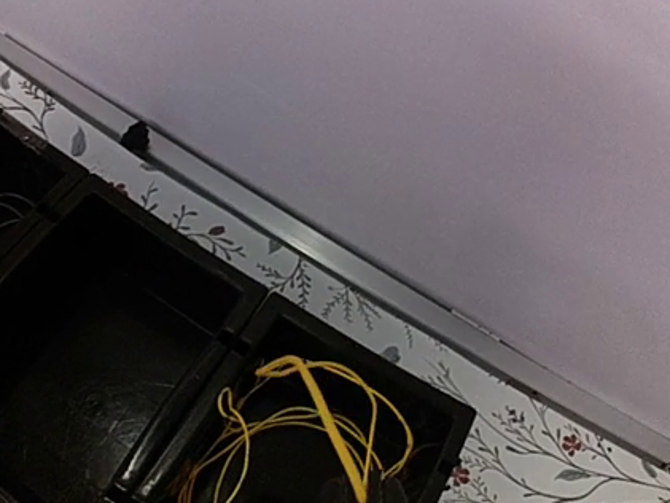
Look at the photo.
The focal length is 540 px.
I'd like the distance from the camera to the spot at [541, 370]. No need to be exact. 39 centimetres.
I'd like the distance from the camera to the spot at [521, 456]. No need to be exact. 33 centimetres.
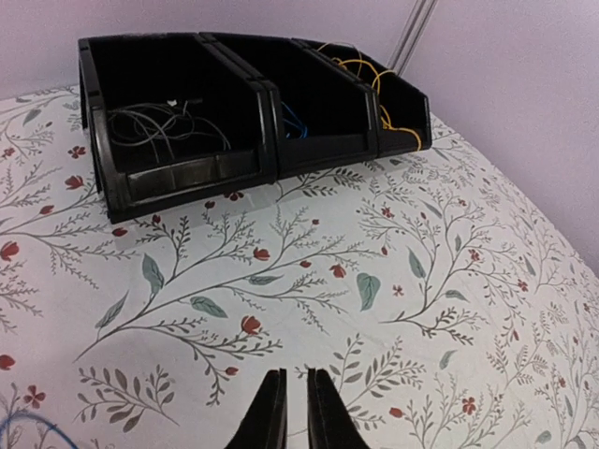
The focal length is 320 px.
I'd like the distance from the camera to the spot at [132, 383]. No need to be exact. 13 centimetres.
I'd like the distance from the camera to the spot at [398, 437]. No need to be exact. 15 centimetres.
